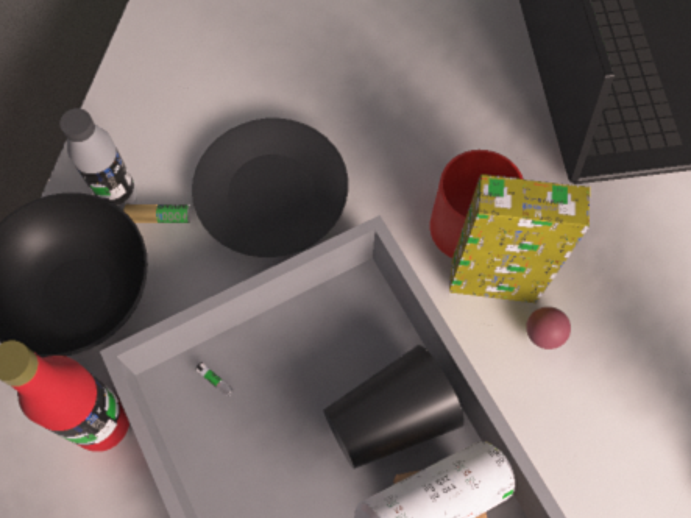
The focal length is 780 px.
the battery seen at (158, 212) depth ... 32.8 inches
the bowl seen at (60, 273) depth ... 32.4 inches
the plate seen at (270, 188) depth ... 34.0 inches
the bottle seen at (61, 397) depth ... 24.0 inches
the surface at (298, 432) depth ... 29.9 inches
